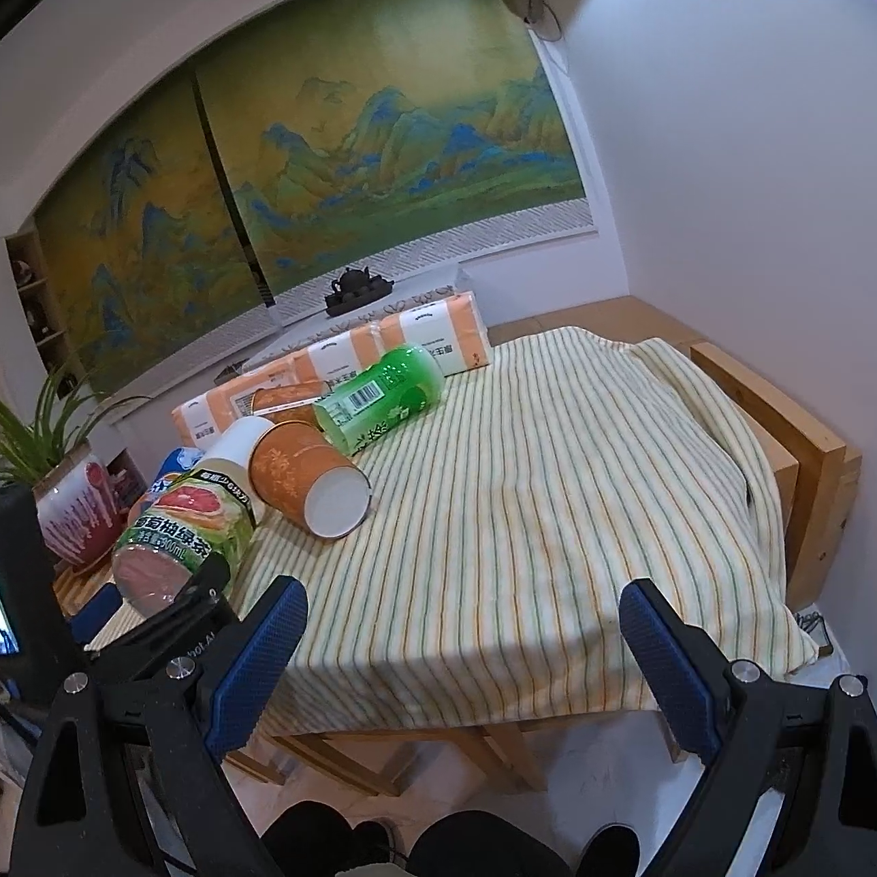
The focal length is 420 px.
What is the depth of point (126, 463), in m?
2.156
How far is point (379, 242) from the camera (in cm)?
160.6
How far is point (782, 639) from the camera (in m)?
0.140
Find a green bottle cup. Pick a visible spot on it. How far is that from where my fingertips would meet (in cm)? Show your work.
Where the fingertips would meet: at (464, 579), depth ~ 12.9 cm
Green bottle cup: at (404, 380), depth ~ 38.4 cm
Forward = object depth - fingertip depth = 38.4 - 12.9 = 25.5 cm
Right of the fingertips ~ -5.4 cm
Down from the fingertips ~ -11.4 cm
Straight-line distance = sqrt(forward**2 + right**2 + down**2) = sqrt(25.5**2 + (-5.4)**2 + (-11.4)**2) = 28.4 cm
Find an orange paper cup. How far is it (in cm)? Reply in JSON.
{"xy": [298, 472], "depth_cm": 26.1}
